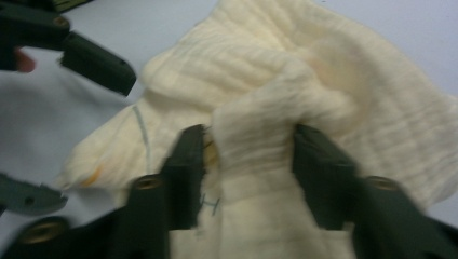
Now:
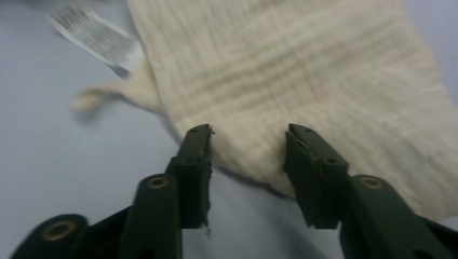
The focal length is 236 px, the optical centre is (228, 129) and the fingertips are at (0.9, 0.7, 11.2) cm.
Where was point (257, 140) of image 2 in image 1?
out of view
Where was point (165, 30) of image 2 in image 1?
[199, 227]
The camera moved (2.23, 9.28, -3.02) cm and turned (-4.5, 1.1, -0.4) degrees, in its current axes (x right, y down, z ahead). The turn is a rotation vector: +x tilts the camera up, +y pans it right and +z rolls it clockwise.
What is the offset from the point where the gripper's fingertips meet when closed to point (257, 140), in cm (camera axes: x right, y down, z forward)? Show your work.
Match in image 1: out of view, so can't triangulate
Estimated depth ≈ 10.7 cm
Right of the camera = (x − centre x) × depth / focal length = (257 − 228) × 10.7 / 236 = 1.3 cm
Down from the camera = (y − centre y) × depth / focal length = (140 − 129) × 10.7 / 236 = 0.5 cm
From the fingertips = (right, down, depth) − fingertips = (1.3, 0.5, 10.7) − (0.9, 0.7, 11.2) = (0.4, -0.2, -0.5) cm
Between the fingers? yes
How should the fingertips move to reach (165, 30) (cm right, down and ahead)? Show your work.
Match in image 1: (199, 227)
Lens distortion: small
Without the rotation = (199, 227) rotated by (4.5, -1.1, 0.4) degrees = (195, 206)
Shift in y = 206 − 30 = 176 px
Pixels from centre = 206 − 129 = 77 px
Depth = (focal length × move down − pixels from centre × move ahead) / shift = (236 × 9.28 − 77 × (-3.02)) / 176 = (2190.08 − (-232.54)) / 176 = 2422.62 / 176 = 13.8 cm
Right of the camera = (x − centre x) × depth / focal length = (165 − 228) × 13.8 / 236 = -3.7 cm
Down from the camera = (y − centre y) × depth / focal length = (30 − 129) × 13.8 / 236 = -5.8 cm
From the fingertips = (right, down, depth) − fingertips = (-3.7, -5.8, 13.8) − (0.9, 0.7, 11.2) = (-4.6, -6.5, 2.6) cm
Between the fingers? no
